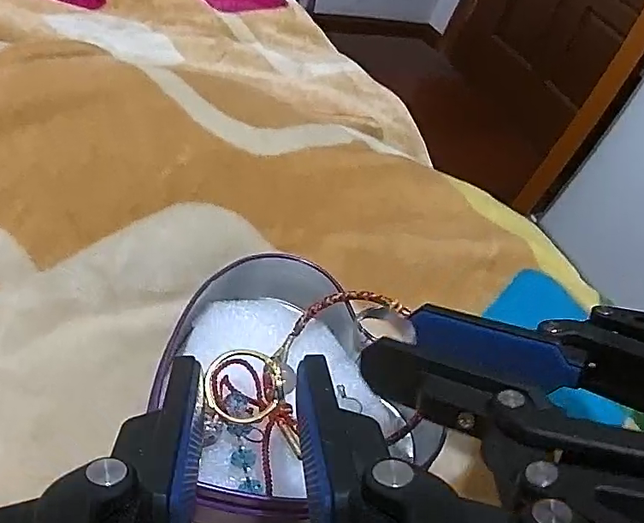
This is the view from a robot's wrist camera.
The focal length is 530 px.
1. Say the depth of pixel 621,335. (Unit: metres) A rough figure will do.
Approx. 0.15 m
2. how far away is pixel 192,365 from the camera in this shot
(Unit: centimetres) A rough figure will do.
Approx. 11 cm
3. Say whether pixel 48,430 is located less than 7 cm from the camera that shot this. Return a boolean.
False
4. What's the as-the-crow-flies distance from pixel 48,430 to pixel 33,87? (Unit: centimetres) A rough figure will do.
Approx. 16 cm
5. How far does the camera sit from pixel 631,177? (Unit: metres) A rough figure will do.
Approx. 1.03 m
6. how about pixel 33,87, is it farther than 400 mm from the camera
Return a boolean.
False
